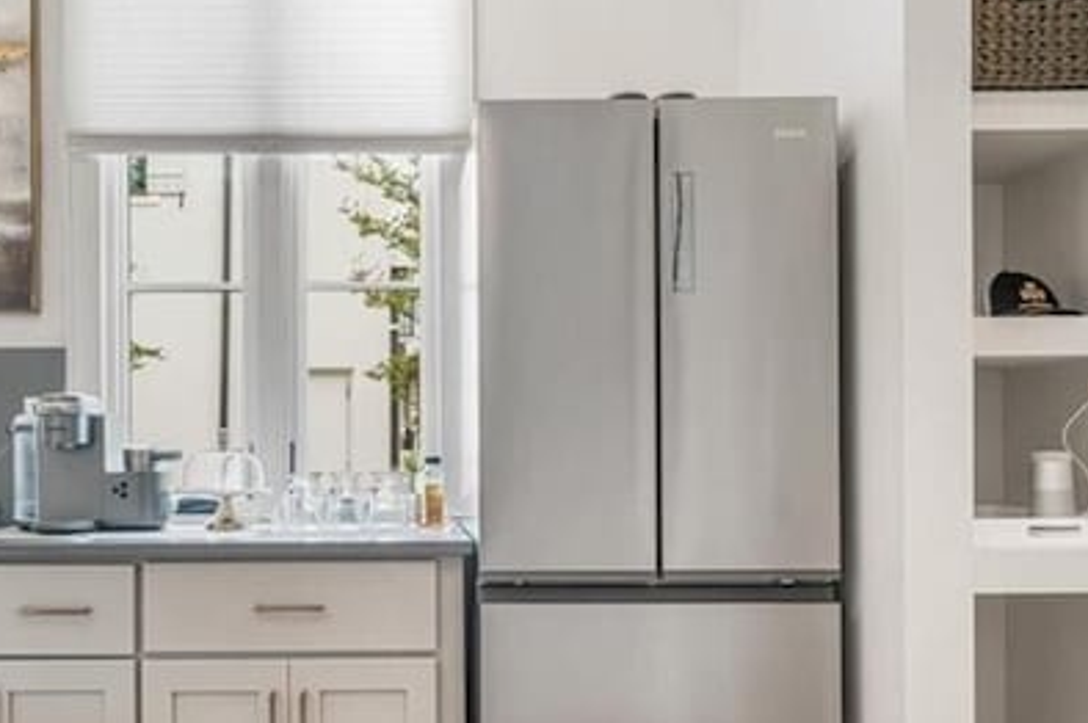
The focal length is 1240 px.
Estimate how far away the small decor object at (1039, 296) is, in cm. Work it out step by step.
Opposite edges: (989, 313), (1078, 311)
True size ≈ 17.4 cm
Size in the image = sqrt((1078 - 989)^2 + (313 - 311)^2) = 89 px
Depth = focal length * true size / size in the image = 1240 * 17.4 / 89 = 242.4 cm
